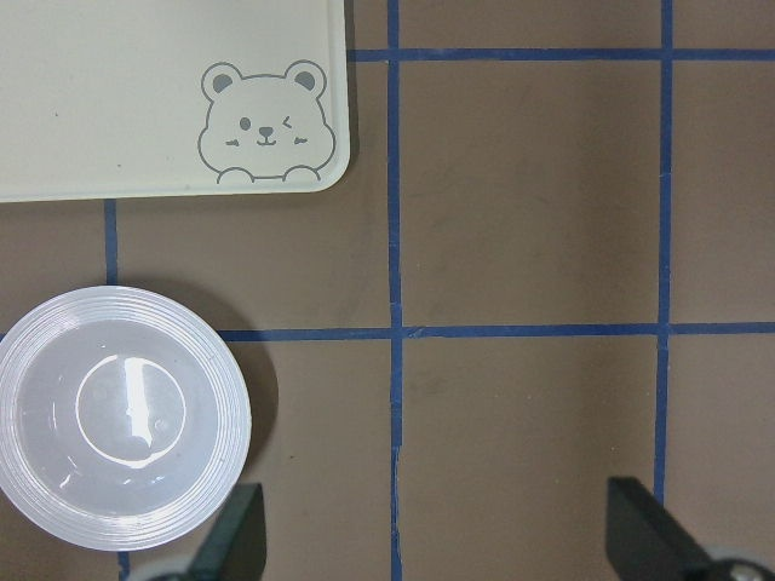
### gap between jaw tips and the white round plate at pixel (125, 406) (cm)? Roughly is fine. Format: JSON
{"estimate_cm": 41}

